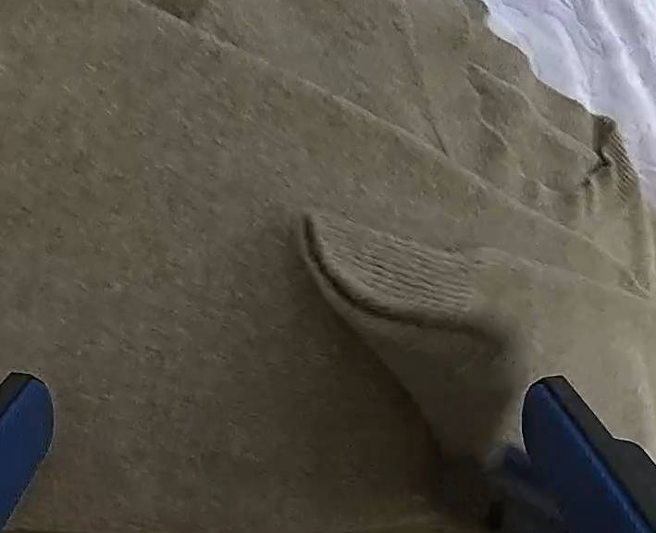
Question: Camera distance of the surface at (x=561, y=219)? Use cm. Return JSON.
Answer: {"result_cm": 24.1}

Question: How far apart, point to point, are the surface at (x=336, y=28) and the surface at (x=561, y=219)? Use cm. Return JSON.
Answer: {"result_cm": 13.1}

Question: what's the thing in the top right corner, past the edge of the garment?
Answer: white, wrinkled fabric

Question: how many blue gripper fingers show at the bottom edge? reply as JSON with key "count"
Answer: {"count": 2}

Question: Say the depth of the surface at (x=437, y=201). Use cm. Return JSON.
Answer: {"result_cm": 19.6}

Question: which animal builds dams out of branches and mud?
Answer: beaver

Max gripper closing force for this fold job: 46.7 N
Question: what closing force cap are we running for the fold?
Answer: 46.7 N

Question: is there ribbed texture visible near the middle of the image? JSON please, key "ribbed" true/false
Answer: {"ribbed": true}

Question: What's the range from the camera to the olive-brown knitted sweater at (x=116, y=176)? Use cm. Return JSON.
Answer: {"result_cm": 13.4}

